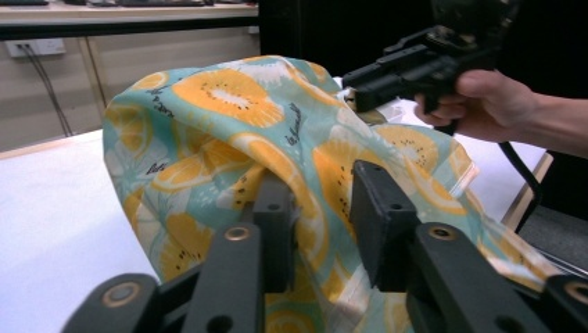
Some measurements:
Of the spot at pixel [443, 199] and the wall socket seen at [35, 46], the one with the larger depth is the wall socket seen at [35, 46].
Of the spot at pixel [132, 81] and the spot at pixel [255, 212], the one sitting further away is the spot at pixel [132, 81].
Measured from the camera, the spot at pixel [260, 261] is 6.3 cm away.
